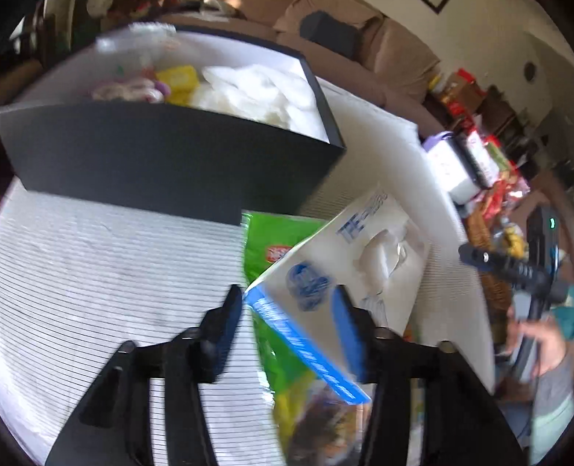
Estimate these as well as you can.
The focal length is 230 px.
Compute the depth of the black storage box at 171,161 in camera coordinates. Round it.
It's 14 centimeters away.
Compute the depth of the purple lid at 435,141 in camera coordinates. Round it.
It's 58 centimeters away.
Compute the depth of pixel 355,130 in camera coordinates. Round it.
It's 45 centimeters away.
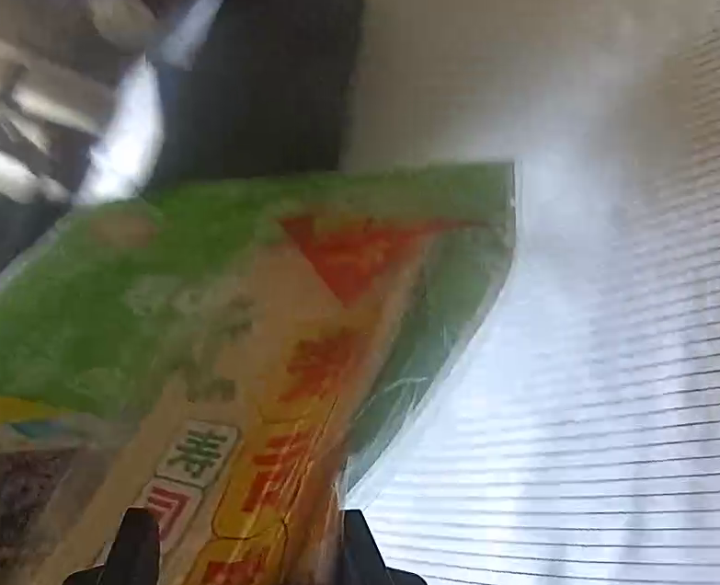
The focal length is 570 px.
Compute the depth of pixel 203,64 in camera coordinates. Round it.
It's 33 centimeters away.
Compute the depth of pixel 618,34 in camera coordinates. Round it.
It's 21 centimeters away.
Compute the depth of pixel 655,372 in camera coordinates. Round it.
It's 15 centimeters away.
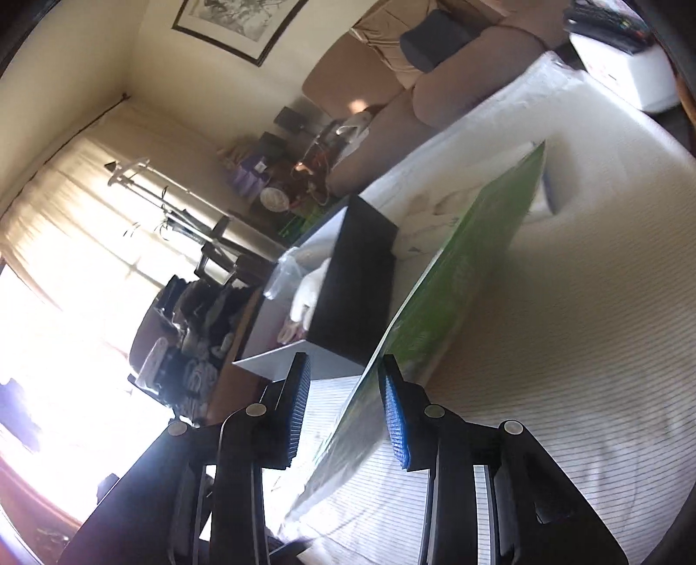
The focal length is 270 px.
Compute the depth of pixel 283,419 in camera coordinates. Round it.
It's 8 centimeters away.
Compute the depth of the dark box at 357,278 in camera coordinates. Round it.
It's 38 centimeters away.
Compute the depth of pixel 185,222 in camera coordinates. Round it.
It's 133 centimeters away.
